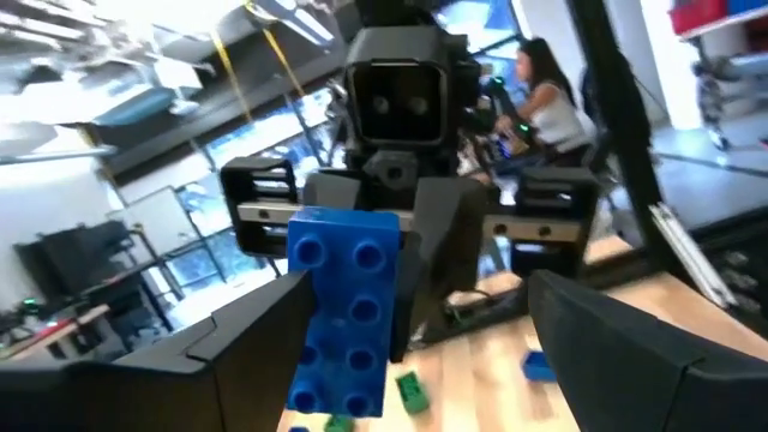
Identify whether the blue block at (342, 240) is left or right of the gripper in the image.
The answer is left.
